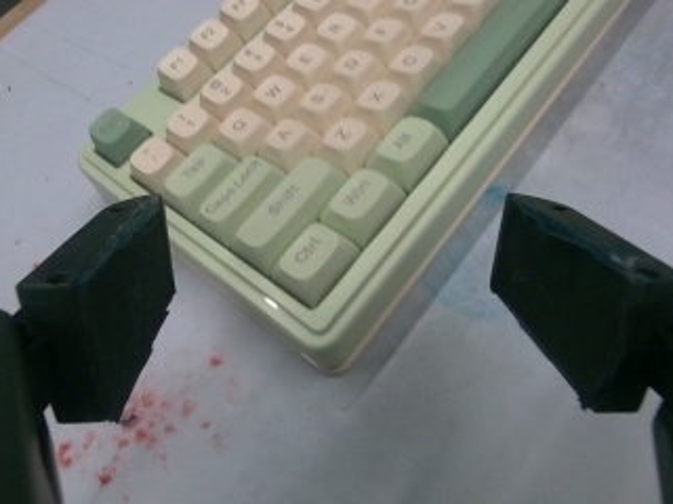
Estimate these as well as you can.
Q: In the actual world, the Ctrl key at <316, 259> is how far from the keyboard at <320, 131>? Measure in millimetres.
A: Close to 52 millimetres.
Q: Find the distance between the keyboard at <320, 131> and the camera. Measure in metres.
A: About 0.159 metres.
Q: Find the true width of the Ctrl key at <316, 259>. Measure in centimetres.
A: Something like 2.1 centimetres.
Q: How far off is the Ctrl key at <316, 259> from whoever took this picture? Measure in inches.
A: The camera is 5.1 inches from the Ctrl key at <316, 259>.
